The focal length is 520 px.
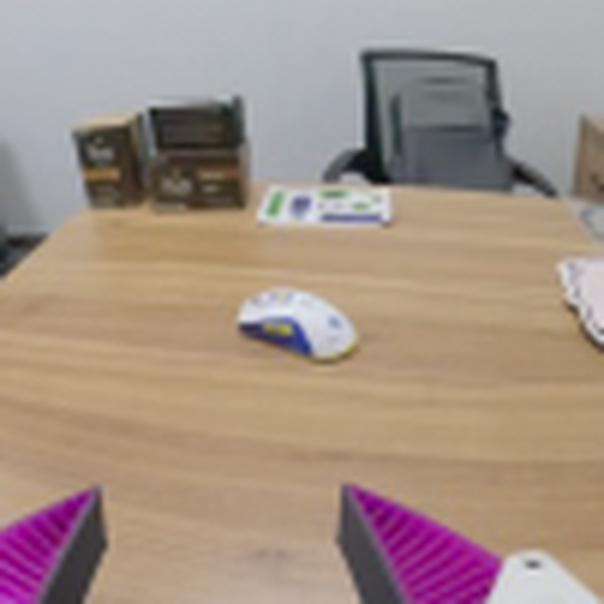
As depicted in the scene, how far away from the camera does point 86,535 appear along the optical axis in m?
0.13

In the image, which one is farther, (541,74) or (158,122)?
(541,74)

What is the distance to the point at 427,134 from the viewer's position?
4.350 ft

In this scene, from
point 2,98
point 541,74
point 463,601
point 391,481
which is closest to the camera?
point 463,601

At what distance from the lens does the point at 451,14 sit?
1.60 meters

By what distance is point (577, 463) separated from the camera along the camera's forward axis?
0.37 meters

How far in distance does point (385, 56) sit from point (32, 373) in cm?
135.3

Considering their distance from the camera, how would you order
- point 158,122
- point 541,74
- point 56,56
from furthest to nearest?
point 56,56
point 541,74
point 158,122

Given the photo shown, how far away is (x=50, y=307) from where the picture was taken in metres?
0.57

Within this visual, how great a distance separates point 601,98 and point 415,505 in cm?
191.6

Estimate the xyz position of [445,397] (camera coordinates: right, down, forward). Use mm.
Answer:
(127, 82, 441)

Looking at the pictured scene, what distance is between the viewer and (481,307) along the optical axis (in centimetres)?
55.2

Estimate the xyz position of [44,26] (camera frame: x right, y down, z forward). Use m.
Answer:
(-1.038, -1.176, 1.793)

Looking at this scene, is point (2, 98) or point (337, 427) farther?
point (2, 98)

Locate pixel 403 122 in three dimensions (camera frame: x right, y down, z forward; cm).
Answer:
(28.6, -47.4, 133.4)

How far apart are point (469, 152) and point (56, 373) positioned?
1188 millimetres

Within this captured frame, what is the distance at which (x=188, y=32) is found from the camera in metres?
1.77

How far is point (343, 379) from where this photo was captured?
465 millimetres

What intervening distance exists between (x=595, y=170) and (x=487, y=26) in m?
0.67

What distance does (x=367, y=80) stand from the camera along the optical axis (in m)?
1.44

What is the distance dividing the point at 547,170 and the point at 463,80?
2.381 ft

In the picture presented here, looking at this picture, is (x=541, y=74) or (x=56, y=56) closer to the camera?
(x=541, y=74)

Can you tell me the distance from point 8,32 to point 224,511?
7.606 ft
